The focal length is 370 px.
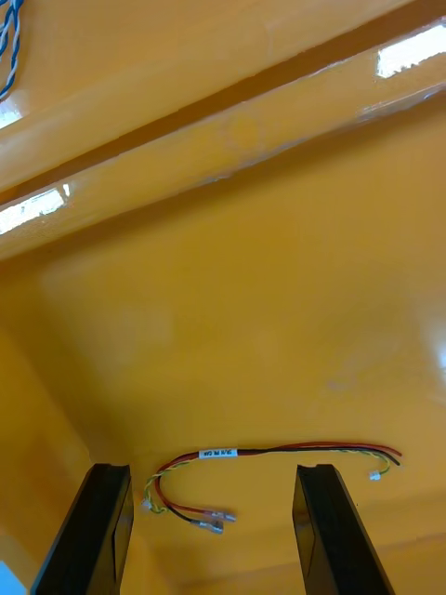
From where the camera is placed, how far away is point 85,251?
183mm

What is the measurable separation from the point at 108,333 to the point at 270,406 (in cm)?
10.1

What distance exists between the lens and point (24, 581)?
178 millimetres

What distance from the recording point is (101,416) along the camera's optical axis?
0.221 meters

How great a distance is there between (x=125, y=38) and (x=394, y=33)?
4.22 inches

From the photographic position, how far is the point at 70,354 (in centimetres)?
20.6

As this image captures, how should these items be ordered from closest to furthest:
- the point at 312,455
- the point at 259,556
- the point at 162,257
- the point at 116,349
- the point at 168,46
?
the point at 168,46, the point at 162,257, the point at 116,349, the point at 312,455, the point at 259,556

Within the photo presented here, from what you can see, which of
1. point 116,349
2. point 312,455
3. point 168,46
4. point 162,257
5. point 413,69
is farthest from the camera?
point 312,455

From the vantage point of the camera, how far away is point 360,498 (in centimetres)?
23.6

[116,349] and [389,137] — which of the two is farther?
[116,349]

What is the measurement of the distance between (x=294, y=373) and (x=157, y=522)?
0.151 m

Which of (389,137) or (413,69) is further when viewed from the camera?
(389,137)

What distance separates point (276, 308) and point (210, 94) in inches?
4.50

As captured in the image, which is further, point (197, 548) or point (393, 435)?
point (197, 548)

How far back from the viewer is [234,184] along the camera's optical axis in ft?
0.553

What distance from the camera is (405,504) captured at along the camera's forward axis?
0.236 metres

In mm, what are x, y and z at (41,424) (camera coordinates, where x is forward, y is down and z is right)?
(206, 72, -98)

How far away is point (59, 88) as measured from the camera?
0.156 m

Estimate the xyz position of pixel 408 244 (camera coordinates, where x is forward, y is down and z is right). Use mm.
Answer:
(174, -25, 92)

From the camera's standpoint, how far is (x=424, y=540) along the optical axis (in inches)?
9.64

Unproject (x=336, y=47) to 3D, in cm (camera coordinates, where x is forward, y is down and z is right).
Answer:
(9.4, -6.5, 3.2)

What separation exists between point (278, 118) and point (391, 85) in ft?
0.097
